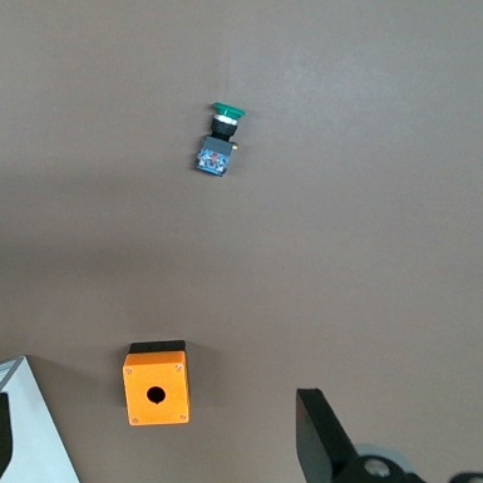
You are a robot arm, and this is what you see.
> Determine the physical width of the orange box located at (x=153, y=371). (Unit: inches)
About 2.9 in.
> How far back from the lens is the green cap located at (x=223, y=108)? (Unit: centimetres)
About 54.1 cm.
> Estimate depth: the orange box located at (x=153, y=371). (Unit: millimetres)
About 567 mm.
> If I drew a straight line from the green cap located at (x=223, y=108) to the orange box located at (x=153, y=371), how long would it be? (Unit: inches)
About 12.3 in.
